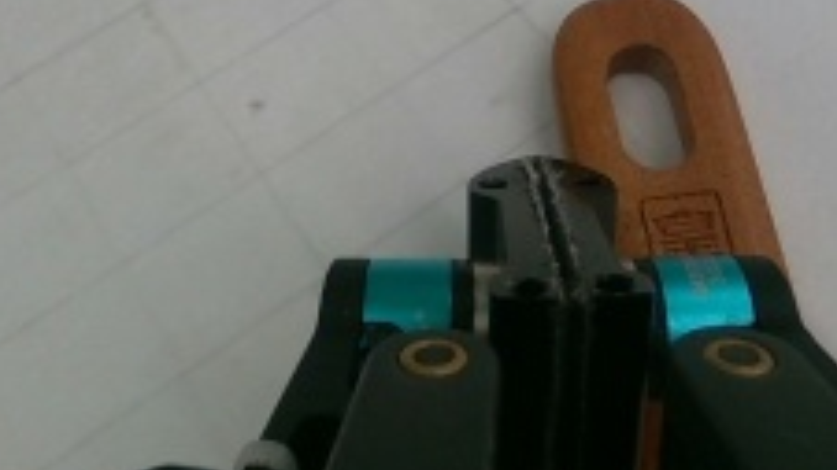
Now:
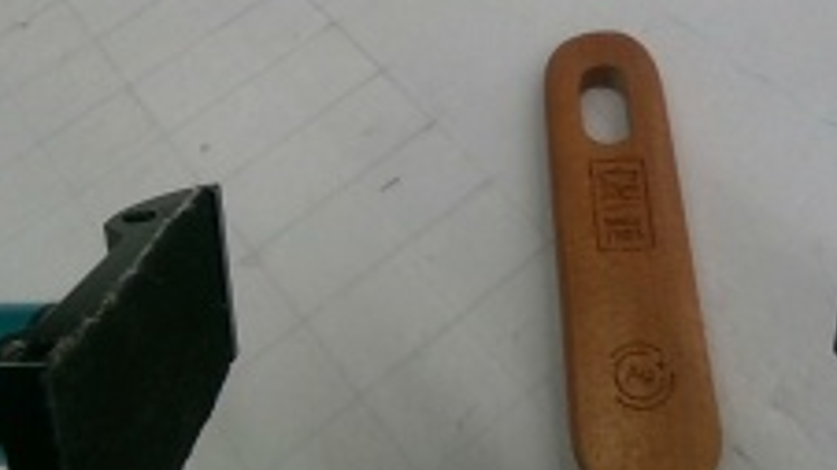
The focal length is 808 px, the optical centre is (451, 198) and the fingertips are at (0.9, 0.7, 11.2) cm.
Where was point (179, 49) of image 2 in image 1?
out of view
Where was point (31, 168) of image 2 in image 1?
[4, 116]
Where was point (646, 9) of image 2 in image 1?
out of view
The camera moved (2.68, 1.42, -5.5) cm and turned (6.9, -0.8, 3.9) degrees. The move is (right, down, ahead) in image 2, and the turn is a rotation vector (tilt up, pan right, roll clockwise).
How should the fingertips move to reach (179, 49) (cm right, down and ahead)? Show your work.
Same point in image 1: out of view, so can't triangulate
Depth ≈ 19.7 cm
Right of the camera = (x − centre x) × depth ÷ focal length = (179 − 451) × 19.7 ÷ 808 = -6.6 cm
Down from the camera = (y − centre y) × depth ÷ focal length = (49 − 198) × 19.7 ÷ 808 = -3.6 cm
From the fingertips = (right, down, depth) − fingertips = (-6.6, -3.6, 19.7) − (0.9, 0.7, 11.2) = (-7.5, -4.3, 8.5) cm
Between the fingers? no
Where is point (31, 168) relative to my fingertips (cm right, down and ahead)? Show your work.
Same point in image 1: (4, 116)
Lens distortion: small
With the camera's turn undone = (4, 116) rotated by (-6.9, 0.8, -3.9) degrees = (19, 244)
Shift in y = 244 − 168 = 76 px
Pixels from centre = 244 − 198 = 46 px
Depth = (focal length × move down − pixels from centre × move ahead) ÷ shift = (808 × 1.42 − 46 × (-5.5)) ÷ 76 = (1147.36 − (-253)) ÷ 76 = 1400.36 ÷ 76 = 18.4 cm
Right of the camera = (x − centre x) × depth ÷ focal length = (31 − 451) × 18.4 ÷ 808 = -9.6 cm
Down from the camera = (y − centre y) × depth ÷ focal length = (168 − 198) × 18.4 ÷ 808 = -0.7 cm
From the fingertips = (right, down, depth) − fingertips = (-9.6, -0.7, 18.4) − (0.9, 0.7, 11.2) = (-10.5, -1.4, 7.2) cm
Between the fingers? no
